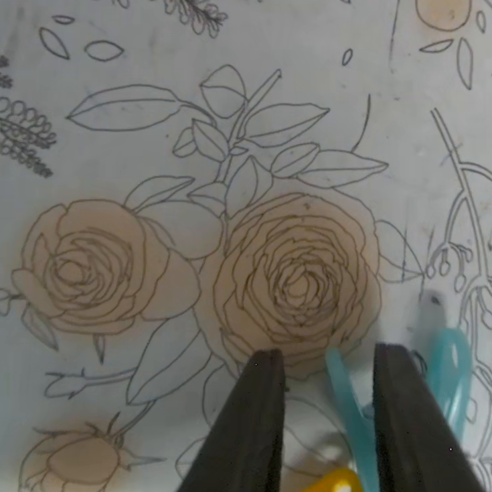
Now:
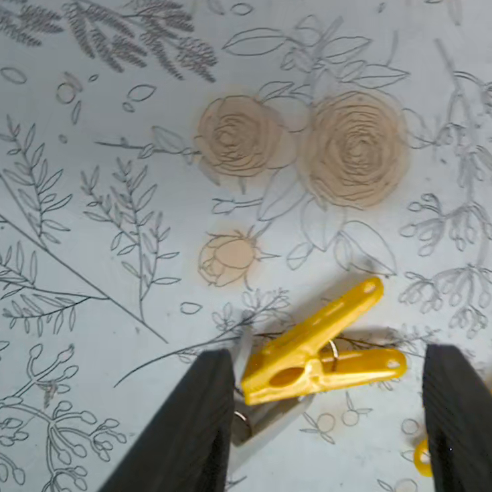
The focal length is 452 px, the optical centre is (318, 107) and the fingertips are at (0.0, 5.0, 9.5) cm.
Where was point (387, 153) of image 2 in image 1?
[347, 291]
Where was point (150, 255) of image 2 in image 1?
out of view
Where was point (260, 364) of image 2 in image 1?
out of view
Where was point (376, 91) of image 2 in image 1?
[334, 192]
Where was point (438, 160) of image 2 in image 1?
[427, 299]
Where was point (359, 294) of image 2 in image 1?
out of view
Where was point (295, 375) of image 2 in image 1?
out of view
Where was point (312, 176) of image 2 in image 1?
[223, 330]
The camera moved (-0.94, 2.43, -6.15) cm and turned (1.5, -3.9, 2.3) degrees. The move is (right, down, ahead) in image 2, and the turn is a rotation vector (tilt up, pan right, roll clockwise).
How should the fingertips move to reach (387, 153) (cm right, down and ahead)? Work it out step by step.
In image 1: (347, 291)
Lens distortion: small
Without the rotation = (347, 291) rotated by (-1.5, 3.9, -2.3) degrees = (386, 304)
Disparity in y = 304 - 153 = 151 px
Pixels from centre = 304 - 107 = 197 px
Depth = (focal length * move down - pixels from centre * move ahead) / disparity = (452 * 2.43 - 197 * (-6.15)) / 151 = (1098.36 - (-1211.55)) / 151 = 2309.91 / 151 = 15.3 cm
Right of the camera = (x - centre x) * depth / focal length = (387 - 318) * 15.3 / 452 = 2.3 cm
Down from the camera = (y - centre y) * depth / focal length = (153 - 107) * 15.3 / 452 = 1.6 cm
From the fingertips = (right, down, depth) - fingertips = (2.3, 1.6, 15.3) - (0.0, 5.0, 9.5) = (2.3, -3.4, 5.8) cm
Would the fingertips close on that exact spot? no
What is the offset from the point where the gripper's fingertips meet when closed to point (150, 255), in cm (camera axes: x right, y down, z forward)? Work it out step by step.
In image 1: out of view, so can't triangulate
Depth: about 15.0 cm
Right of the camera: about -5.6 cm
Down from the camera: about 4.6 cm
From the fingertips = (right, down, depth) - fingertips = (-5.6, 4.6, 15.0) - (0.0, 5.0, 9.5) = (-5.6, -0.4, 5.5) cm
Would the fingertips close on that exact spot? no
